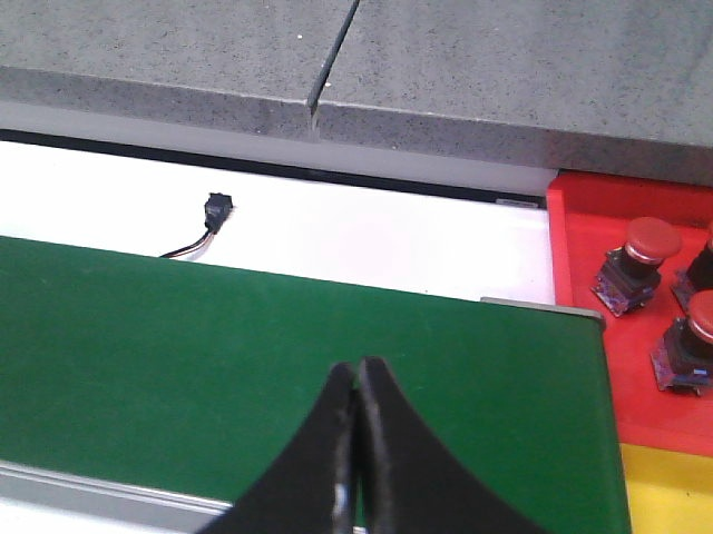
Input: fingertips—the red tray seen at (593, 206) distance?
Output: 44.2 centimeters
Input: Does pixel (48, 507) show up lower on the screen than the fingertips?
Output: yes
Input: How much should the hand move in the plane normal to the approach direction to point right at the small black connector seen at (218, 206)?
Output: 12.8 centimeters left / 6.3 centimeters down
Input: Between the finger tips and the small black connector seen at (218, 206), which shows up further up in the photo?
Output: the small black connector seen at (218, 206)
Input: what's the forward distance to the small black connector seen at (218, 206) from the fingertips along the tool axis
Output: 38.2 centimeters
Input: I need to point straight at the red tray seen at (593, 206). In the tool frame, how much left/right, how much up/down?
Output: 21.0 centimeters right / 6.3 centimeters down
